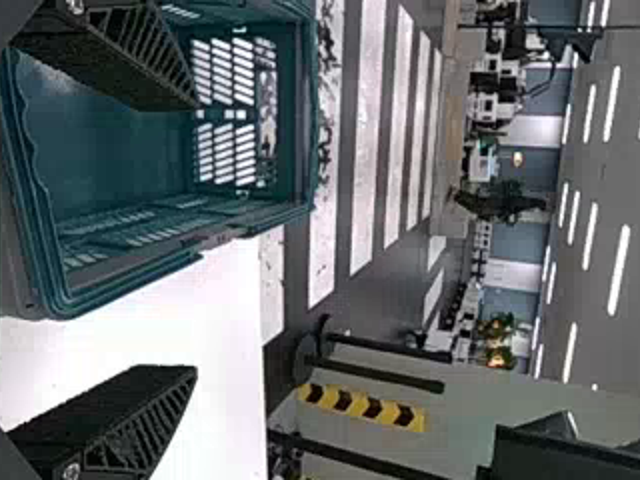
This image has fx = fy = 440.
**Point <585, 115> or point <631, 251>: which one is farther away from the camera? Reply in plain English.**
Between point <585, 115> and point <631, 251>, the greater distance from the camera belongs to point <585, 115>.

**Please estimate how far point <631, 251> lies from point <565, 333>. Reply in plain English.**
Measured point to point, point <631, 251> and point <565, 333> are 4.21 m apart.

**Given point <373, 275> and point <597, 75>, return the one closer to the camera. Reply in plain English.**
Of point <373, 275> and point <597, 75>, the camera is closer to point <373, 275>.

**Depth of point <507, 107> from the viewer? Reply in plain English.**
The range from the camera to point <507, 107> is 8.97 m.

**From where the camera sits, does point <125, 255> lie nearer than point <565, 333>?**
Yes.

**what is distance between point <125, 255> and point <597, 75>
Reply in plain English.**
The distance of point <125, 255> from point <597, 75> is about 11.12 m.

